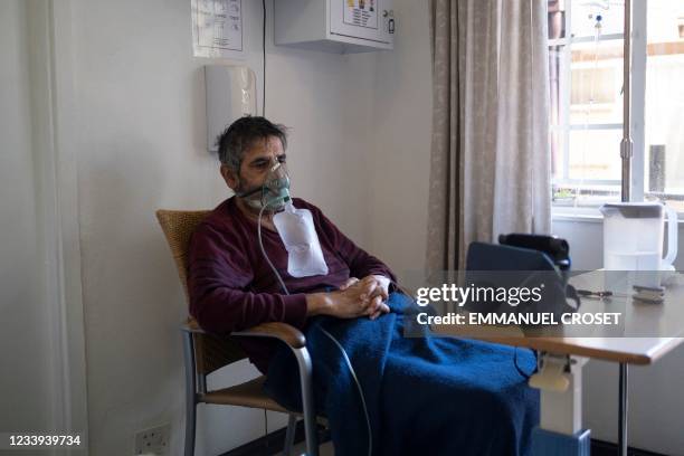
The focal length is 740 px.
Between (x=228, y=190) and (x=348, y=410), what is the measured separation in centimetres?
104

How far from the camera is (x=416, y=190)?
121 inches

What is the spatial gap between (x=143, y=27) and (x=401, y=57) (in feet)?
3.87

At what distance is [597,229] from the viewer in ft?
8.64

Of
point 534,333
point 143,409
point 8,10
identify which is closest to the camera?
point 534,333

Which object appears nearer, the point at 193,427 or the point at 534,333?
the point at 534,333

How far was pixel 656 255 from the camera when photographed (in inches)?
79.7

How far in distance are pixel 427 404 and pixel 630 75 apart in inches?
57.2

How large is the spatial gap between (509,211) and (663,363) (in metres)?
0.73

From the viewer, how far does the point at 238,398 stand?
80.3 inches

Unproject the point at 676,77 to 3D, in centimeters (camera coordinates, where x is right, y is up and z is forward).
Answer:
(114, 51, 254)

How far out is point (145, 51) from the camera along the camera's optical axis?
225 centimetres

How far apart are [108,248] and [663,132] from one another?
6.17 feet

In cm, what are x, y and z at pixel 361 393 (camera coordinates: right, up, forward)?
(5, -40, 179)

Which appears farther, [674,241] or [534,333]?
[674,241]

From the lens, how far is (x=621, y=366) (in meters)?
1.97

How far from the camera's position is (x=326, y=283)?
2.23m

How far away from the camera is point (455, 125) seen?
2748 millimetres

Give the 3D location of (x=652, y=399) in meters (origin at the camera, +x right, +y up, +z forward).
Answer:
(1.07, -0.59, 2.56)

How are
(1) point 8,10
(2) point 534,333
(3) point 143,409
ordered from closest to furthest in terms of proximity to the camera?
(2) point 534,333
(1) point 8,10
(3) point 143,409

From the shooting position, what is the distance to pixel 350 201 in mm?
3092

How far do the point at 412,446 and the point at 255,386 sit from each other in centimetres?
58
